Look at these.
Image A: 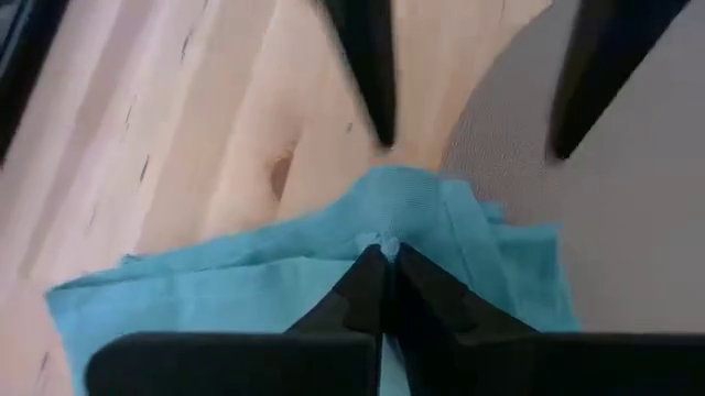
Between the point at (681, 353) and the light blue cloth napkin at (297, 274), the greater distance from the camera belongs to the light blue cloth napkin at (297, 274).
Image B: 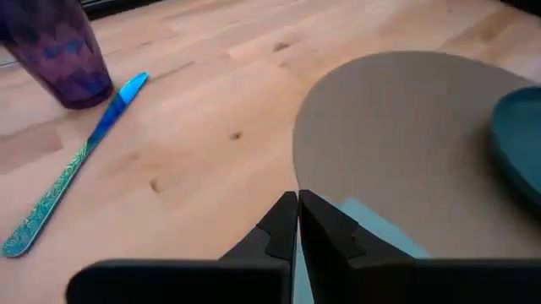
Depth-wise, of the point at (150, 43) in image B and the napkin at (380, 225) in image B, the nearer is the napkin at (380, 225) in image B.
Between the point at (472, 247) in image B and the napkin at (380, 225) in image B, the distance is seventy-nine millimetres.
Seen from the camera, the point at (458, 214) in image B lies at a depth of two hundred fifty millimetres.
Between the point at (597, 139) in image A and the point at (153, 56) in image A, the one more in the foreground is the point at (597, 139) in image A.
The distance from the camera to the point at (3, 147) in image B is two hundred seventy-two millimetres.
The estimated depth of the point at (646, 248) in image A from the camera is one hundred fifty-nine millimetres.
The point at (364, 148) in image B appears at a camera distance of two hundred ninety-one millimetres.
